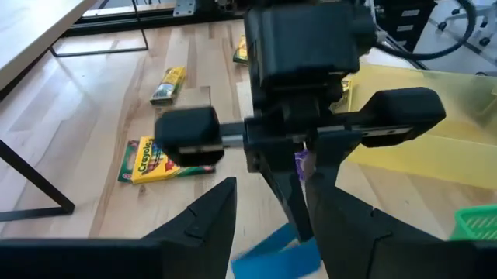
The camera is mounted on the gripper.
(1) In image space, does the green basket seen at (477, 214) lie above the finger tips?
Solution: No.
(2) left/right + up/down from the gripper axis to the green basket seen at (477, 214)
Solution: Right 17.1 cm / down 6.7 cm.
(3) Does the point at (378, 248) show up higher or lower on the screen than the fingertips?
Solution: Lower.
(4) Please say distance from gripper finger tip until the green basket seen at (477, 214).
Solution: 19.7 cm.
